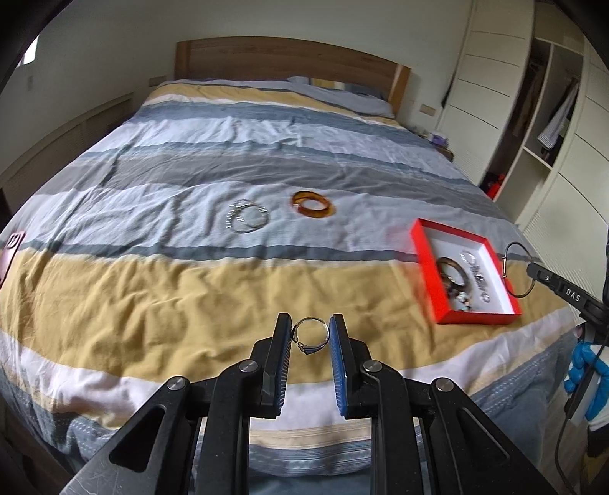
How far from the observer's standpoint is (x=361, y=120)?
119.2cm

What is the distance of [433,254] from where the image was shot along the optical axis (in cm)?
40.5

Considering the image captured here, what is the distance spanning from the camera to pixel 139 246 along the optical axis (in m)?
0.295

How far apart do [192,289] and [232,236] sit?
110 mm

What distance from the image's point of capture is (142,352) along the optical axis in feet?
0.652

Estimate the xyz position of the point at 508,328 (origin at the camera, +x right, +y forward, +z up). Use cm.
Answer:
(37.2, 29.2, -14.1)

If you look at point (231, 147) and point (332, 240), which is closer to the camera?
point (332, 240)

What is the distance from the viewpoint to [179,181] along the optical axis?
0.433m

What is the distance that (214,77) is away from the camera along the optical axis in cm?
135.1

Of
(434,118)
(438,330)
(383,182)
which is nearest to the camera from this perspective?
(438,330)

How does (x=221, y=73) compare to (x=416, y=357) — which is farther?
(x=221, y=73)

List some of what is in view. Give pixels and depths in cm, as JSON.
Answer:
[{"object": "made bed", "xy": [266, 160], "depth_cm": 55.5}]

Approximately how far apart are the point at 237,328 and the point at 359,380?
0.191m

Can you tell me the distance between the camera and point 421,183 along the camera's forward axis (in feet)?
2.140

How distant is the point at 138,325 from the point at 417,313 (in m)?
0.360

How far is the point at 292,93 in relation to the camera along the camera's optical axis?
4.120 ft

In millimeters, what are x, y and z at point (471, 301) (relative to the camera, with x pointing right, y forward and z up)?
(295, 337, -92)

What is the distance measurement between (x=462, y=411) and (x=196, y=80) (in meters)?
1.848
